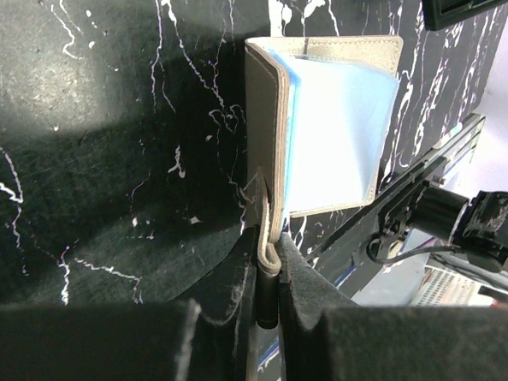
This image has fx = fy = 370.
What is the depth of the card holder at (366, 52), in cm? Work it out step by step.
Actual span ≈ 9.4 cm
Edge pixels: (323, 37), (326, 210)
Span in the image = √((326 - 323)² + (210 - 37)²) = 173 px
Depth = focal length · actual span / span in the image = 370 · 9.4 / 173 = 20.1 cm
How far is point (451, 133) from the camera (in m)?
0.540
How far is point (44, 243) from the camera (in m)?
0.131
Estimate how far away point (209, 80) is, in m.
0.162
